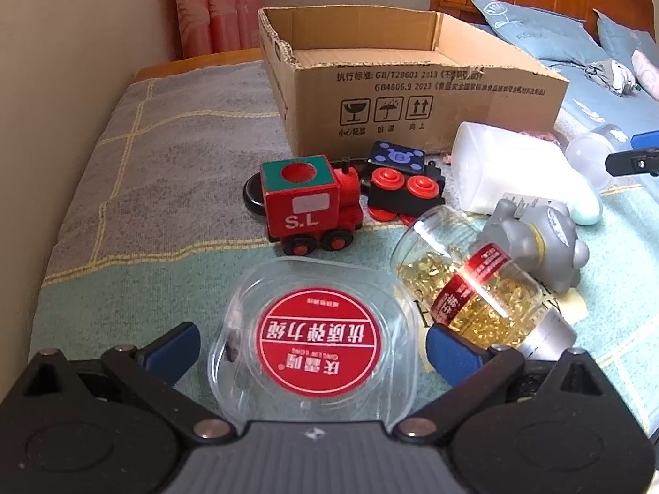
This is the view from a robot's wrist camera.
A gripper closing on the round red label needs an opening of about 1.8 inches.
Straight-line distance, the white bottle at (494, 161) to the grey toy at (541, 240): 2.3 inches.
